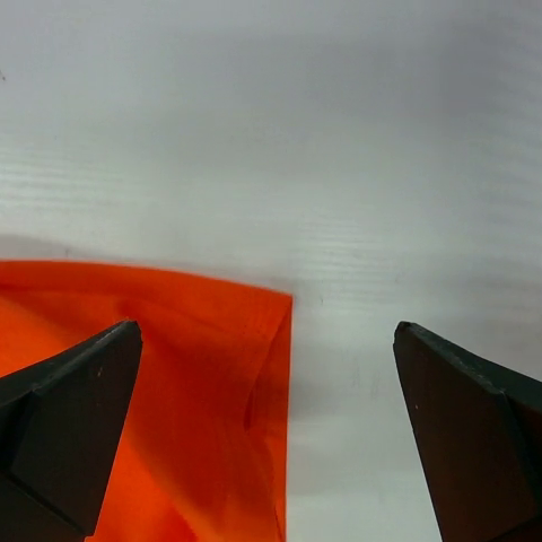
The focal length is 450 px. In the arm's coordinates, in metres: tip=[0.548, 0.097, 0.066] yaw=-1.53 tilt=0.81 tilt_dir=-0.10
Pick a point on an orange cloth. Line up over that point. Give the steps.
Orange cloth: at (199, 474)
Spot straight below the gripper: (248, 307)
Offset right in the image ≈ -0.024 m
Offset up in the image ≈ -0.072 m
Image right, in the arm's axes = (cos(yaw), sin(yaw)) = (cos(-1.53), sin(-1.53)) = (0.041, -0.999)
Image up, in the arm's axes = (-sin(yaw), cos(yaw)) = (0.999, 0.041)
Move = offset right × image right + offset up × image up = -0.024 × (0.041, -0.999) + (-0.072) × (0.999, 0.041) = (-0.073, 0.021) m
Target = tip + move = (0.548, 0.097) + (-0.073, 0.021) = (0.475, 0.118) m
Length of the move = √((-0.073)² + 0.021²) = 0.076 m
Lined up to begin with (within 0.02 m)? 0.076 ≥ 0.02, so no
